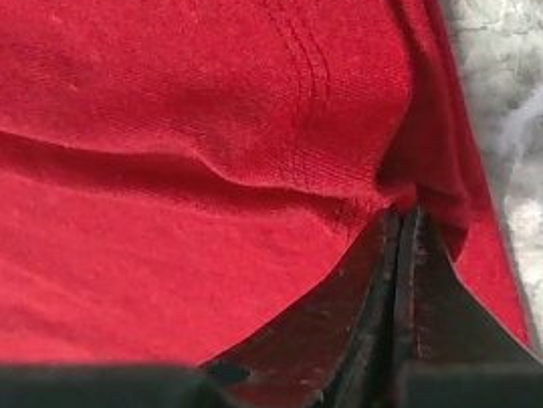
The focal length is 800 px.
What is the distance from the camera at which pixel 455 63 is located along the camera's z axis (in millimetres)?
134

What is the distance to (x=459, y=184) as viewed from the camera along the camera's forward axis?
0.504 ft

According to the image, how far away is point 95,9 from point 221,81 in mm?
28

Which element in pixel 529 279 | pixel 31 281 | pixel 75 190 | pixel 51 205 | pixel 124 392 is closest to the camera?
pixel 124 392

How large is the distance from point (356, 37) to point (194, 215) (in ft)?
0.28

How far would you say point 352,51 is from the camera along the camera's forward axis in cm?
13.7

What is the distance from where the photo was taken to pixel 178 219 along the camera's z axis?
216 mm

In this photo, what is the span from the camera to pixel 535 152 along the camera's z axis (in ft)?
0.47

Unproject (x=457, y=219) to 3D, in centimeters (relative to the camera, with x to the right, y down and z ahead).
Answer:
(3.8, 0.3, 16.2)

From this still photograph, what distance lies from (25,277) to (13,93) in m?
0.12

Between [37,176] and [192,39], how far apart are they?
0.09 m

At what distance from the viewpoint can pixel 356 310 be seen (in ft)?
0.32

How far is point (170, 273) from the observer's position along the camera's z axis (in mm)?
246

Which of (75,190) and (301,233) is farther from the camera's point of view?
(75,190)

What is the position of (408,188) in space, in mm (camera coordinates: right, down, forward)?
(27, -3, 156)

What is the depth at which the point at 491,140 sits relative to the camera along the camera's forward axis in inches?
5.78

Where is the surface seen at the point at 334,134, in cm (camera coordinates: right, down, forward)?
(1.2, -1.3, 15.4)

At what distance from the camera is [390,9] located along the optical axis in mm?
126

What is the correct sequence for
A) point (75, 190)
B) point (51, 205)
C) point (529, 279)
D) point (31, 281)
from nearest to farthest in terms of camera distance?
point (529, 279)
point (75, 190)
point (51, 205)
point (31, 281)

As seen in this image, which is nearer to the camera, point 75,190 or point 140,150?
point 140,150

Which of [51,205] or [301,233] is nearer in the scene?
[301,233]

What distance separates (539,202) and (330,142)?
44 mm
